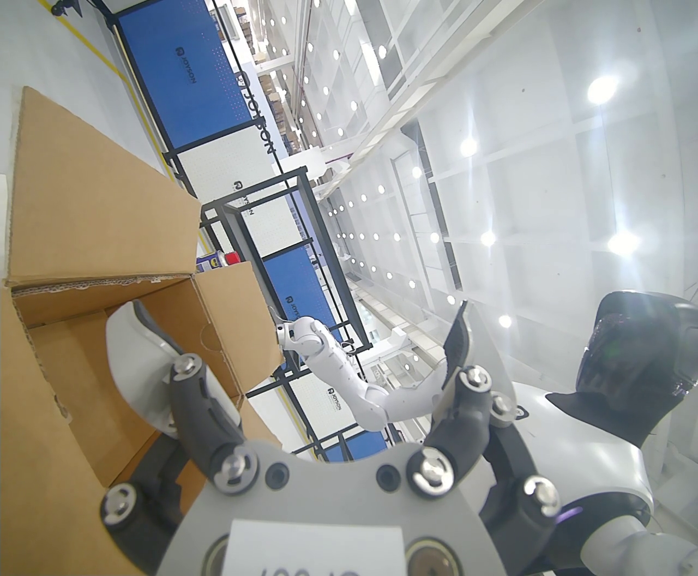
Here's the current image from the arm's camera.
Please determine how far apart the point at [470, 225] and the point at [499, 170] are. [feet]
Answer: about 4.1 feet
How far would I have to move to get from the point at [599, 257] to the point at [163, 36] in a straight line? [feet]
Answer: about 20.3 feet
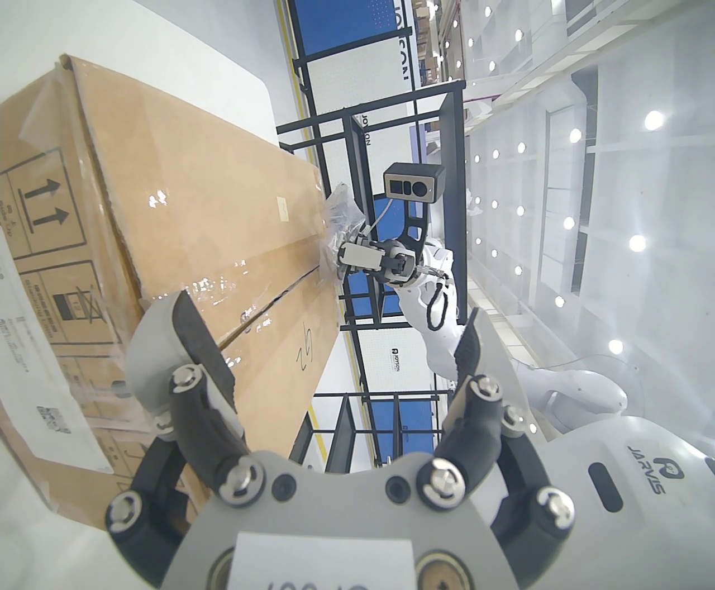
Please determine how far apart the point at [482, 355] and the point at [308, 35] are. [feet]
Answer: about 11.0 feet
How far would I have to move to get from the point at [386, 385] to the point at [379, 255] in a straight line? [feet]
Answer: about 11.3 feet
